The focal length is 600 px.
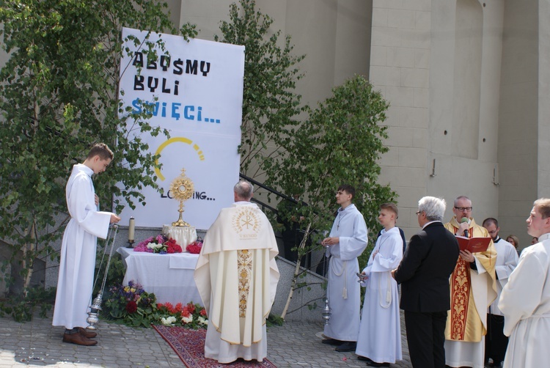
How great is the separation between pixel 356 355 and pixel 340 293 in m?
0.81

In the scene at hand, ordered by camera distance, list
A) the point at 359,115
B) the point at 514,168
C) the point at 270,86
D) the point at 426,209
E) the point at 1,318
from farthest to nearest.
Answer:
the point at 514,168
the point at 270,86
the point at 359,115
the point at 1,318
the point at 426,209

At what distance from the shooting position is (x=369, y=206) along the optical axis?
8180 mm

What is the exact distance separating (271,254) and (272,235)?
20 cm

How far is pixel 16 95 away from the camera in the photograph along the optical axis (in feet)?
22.6

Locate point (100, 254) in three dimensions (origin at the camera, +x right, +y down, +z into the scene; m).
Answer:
(-2.08, 0.84, 7.17)

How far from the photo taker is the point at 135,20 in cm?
773

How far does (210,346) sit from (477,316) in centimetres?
278

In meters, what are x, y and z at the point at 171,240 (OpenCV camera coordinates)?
(-1.32, 0.71, 7.64)

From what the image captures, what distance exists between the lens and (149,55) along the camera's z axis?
7.58 metres

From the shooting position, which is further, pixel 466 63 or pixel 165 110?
pixel 466 63

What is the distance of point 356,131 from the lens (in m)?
8.10

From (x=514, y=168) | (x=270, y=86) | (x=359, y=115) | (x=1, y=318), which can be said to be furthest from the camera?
(x=514, y=168)

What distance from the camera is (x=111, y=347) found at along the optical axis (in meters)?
5.98

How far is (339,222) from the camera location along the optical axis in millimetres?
7480

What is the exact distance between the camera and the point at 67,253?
5980mm

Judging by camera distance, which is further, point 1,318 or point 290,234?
point 290,234

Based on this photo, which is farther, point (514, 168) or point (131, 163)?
point (514, 168)

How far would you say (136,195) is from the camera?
738 cm

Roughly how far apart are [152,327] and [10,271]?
7.80 feet

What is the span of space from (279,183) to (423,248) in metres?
4.04

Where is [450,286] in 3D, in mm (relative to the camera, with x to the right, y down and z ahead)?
(1869, 1089, 6395)

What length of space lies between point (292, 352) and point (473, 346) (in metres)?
1.92
